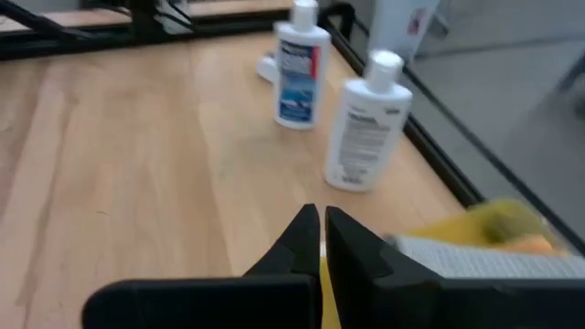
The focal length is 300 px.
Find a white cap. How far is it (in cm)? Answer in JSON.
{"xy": [385, 68], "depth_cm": 25.8}
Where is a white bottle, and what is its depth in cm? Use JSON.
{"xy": [372, 113], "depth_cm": 29.3}
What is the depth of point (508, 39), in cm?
255.2
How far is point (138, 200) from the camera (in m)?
0.363
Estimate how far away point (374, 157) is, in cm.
34.3
